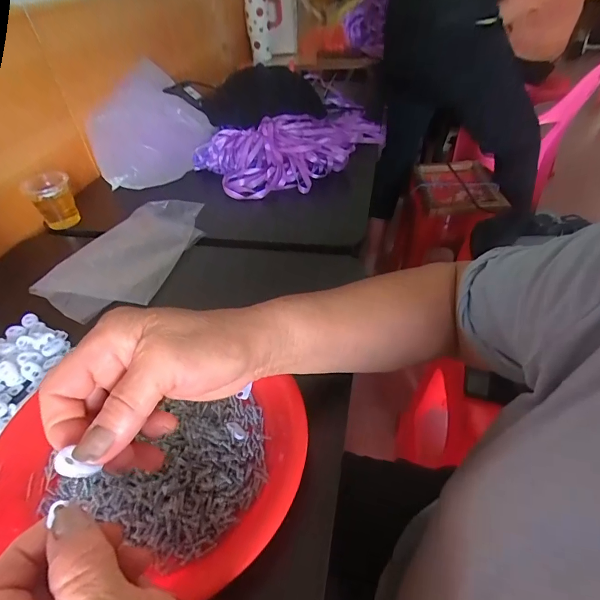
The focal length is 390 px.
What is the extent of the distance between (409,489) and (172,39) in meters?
1.51

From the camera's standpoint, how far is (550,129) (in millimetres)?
1506

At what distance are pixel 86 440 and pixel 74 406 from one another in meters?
0.02

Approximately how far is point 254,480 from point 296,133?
0.55 metres

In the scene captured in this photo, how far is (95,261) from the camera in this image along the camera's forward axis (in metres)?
0.50

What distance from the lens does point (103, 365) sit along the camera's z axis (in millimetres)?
207

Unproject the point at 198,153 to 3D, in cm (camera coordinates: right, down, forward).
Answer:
(-17.9, -25.8, 68.7)

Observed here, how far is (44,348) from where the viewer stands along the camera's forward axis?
393 millimetres

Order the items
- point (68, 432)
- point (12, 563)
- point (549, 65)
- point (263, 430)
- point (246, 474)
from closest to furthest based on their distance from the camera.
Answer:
point (12, 563)
point (68, 432)
point (246, 474)
point (263, 430)
point (549, 65)

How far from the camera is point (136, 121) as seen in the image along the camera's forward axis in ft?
2.08

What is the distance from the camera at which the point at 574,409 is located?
0.722 ft

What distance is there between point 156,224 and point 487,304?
45.4 centimetres

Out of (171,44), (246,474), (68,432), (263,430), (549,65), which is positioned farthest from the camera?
(549,65)

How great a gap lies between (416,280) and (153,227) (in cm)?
38.8

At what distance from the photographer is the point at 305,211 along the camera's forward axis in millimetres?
666

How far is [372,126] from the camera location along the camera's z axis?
753 millimetres

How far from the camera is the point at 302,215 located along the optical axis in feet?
2.21

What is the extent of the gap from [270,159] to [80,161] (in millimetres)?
344

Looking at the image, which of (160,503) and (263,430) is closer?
(160,503)

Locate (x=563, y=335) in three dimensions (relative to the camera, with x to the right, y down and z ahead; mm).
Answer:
(158, 21, 233)

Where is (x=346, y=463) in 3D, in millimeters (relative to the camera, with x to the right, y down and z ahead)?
(62, 219, 520)

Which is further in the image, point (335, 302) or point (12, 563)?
point (335, 302)

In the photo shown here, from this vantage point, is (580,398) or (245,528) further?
(245,528)
